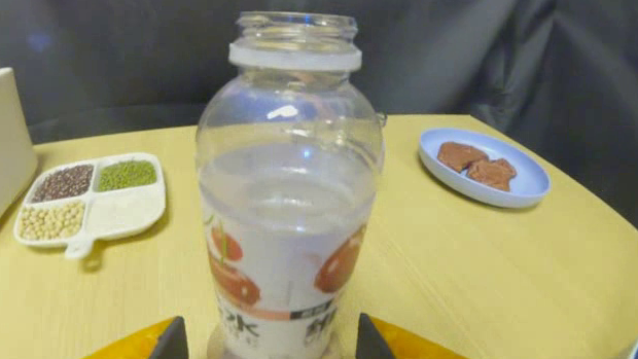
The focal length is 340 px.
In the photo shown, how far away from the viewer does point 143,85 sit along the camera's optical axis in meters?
0.534

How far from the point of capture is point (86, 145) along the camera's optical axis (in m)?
0.395

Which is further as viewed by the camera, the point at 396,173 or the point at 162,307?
the point at 396,173

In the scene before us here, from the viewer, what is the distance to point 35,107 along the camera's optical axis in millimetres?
458

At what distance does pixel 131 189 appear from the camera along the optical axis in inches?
11.12

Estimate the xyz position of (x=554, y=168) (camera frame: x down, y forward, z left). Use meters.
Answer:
(-0.032, 0.537, -0.457)

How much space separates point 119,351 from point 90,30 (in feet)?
1.983

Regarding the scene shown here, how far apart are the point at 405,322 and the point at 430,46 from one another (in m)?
0.688

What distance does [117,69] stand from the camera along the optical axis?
0.497 meters

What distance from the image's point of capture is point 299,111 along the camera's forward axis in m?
0.093

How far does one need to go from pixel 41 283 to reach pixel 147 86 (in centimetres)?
47.0

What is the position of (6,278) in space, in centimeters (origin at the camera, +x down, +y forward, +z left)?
(8.8, 17.1, 24.8)

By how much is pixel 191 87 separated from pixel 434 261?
525 mm

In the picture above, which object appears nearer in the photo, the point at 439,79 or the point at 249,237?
the point at 249,237

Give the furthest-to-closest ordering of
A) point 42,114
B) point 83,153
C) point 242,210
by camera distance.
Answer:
point 42,114 → point 83,153 → point 242,210

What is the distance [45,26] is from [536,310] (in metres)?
0.818

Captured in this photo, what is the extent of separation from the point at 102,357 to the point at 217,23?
597 millimetres

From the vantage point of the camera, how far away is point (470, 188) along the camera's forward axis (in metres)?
0.359

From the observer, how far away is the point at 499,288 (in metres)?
0.248

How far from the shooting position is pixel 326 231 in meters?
0.097

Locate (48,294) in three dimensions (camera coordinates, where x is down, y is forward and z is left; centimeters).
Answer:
(9.5, 17.3, 19.5)

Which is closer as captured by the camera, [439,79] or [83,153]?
[83,153]

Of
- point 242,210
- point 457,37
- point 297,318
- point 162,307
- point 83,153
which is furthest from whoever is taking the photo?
point 457,37
